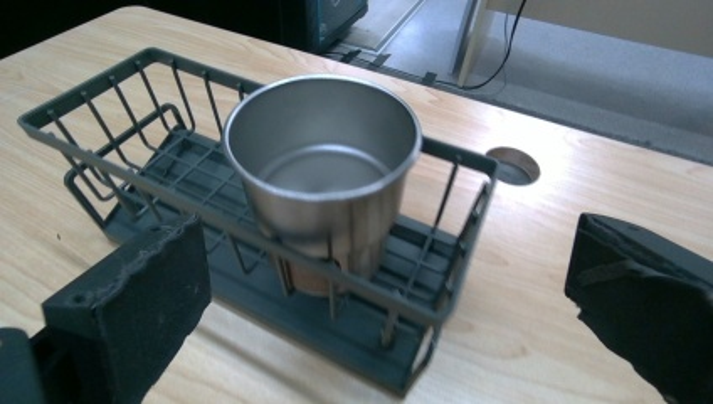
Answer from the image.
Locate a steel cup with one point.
(325, 177)
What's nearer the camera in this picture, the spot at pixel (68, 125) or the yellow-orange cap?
not in the image
